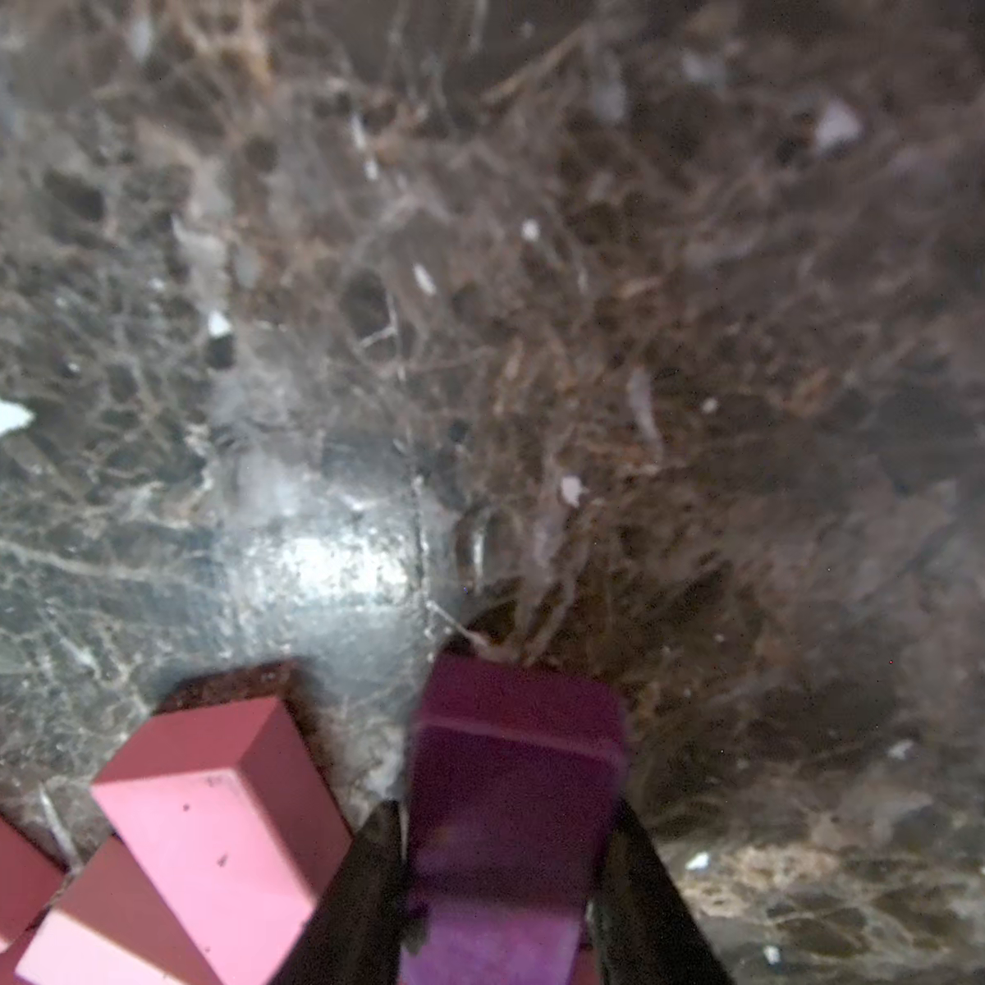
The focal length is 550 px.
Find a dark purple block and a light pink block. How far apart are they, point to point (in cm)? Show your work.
Dark purple block: at (519, 736), depth ≈ 7.4 cm
Light pink block: at (109, 938), depth ≈ 10.5 cm
Offset in the image plane ≈ 9.1 cm
Depth offset = 10.5 - 7.4 = 3.1 cm
Total distance = √(offset in the image plane² + depth offset²) = √(9.1² + 3.1²) = 9.6 cm
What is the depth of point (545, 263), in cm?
6.4
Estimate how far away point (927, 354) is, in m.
0.062
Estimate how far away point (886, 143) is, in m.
0.055
